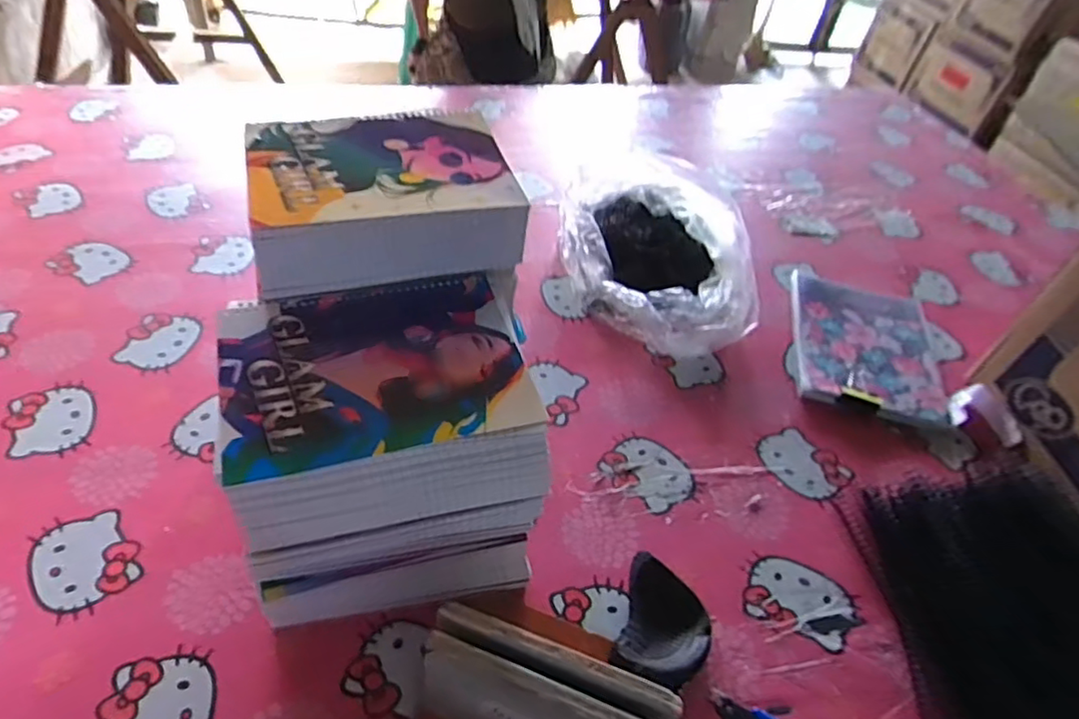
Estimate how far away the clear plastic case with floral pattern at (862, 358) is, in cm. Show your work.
Edge pixels: (793, 271), (952, 425)
Real size ≈ 26.1 cm
Size in the image = √((952 − 793)² + (425 − 271)²) = 221 px
Focal length ≈ 630 px
Distance = focal length × real size / size in the image = 630 × 26.1 / 221 = 74.4 cm
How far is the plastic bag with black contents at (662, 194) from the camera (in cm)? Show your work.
Edge pixels: (658, 154), (658, 354)
Real size ≈ 25.5 cm
Size in the image = 354 − 154 = 200 px
Distance = focal length × real size / size in the image = 630 × 25.5 / 200 = 80.3 cm
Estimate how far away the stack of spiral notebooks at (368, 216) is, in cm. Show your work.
Edge pixels: (249, 229), (527, 196)
Real size ≈ 22.1 cm
Size in the image = √((527 − 249)² + (229 − 196)²) = 280 px
Distance = focal length × real size / size in the image = 630 × 22.1 / 280 = 49.7 cm
